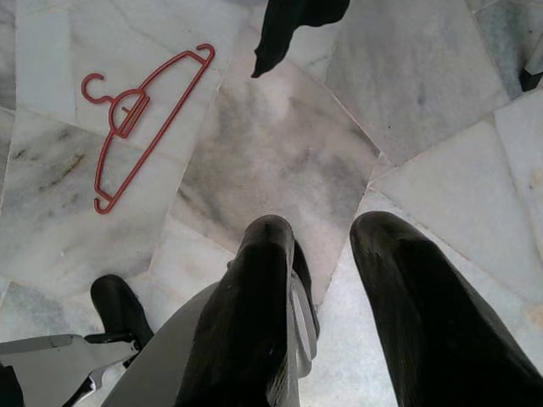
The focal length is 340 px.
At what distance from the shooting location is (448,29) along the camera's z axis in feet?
1.99

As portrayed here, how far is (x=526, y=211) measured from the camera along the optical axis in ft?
1.96

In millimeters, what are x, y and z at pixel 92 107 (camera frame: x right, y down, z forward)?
(-341, -179, 645)

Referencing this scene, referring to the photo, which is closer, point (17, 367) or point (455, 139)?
point (17, 367)

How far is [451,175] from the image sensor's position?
1.978 ft

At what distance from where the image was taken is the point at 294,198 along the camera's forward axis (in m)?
0.62

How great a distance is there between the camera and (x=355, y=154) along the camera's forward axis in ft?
2.01

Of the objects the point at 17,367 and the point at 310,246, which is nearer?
the point at 17,367

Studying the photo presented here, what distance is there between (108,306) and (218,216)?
0.26 metres

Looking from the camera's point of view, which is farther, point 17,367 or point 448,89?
point 448,89

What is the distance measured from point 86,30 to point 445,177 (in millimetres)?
721

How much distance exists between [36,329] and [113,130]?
40.4cm

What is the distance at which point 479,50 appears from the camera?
0.60m

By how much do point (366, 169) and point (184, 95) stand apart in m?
0.36

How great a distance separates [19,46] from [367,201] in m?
0.73

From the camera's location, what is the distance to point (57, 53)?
65.4 centimetres

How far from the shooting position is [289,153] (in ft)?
2.03

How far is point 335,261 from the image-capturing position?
610 millimetres

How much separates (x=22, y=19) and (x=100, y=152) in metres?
0.31

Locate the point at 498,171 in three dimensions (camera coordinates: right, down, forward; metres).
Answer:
(0.397, -0.053, 0.600)

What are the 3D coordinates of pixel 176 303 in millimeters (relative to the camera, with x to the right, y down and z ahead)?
(-177, 188, 627)
